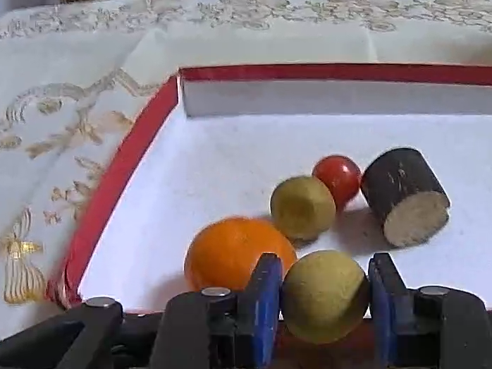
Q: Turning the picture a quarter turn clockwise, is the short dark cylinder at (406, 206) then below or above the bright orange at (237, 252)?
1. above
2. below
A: 2
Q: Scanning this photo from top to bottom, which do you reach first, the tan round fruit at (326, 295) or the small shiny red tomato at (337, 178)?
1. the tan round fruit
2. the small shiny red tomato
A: 2
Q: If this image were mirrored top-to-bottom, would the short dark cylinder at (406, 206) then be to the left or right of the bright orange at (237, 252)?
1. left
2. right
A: 2
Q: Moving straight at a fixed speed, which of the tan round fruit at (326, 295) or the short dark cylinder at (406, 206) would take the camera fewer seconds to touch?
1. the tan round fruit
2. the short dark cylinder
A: 1
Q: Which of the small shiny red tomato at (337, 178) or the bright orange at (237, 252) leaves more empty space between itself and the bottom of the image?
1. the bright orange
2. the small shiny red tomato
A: 2
